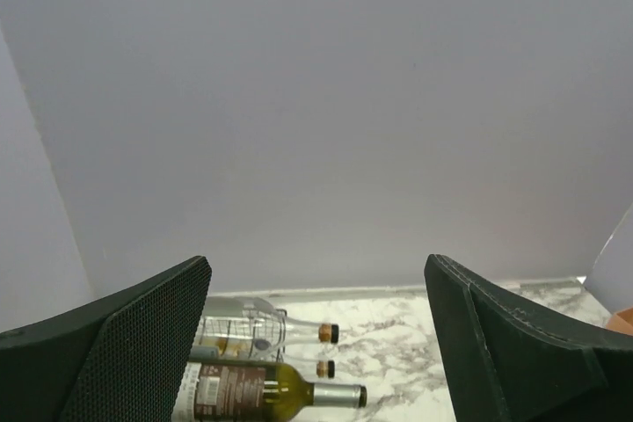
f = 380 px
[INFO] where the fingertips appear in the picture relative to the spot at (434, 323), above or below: above
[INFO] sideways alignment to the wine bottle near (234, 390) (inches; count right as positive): -4.4
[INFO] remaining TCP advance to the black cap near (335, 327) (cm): 14.8
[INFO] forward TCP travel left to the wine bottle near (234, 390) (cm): 4.9
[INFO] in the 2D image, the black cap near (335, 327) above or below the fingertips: below
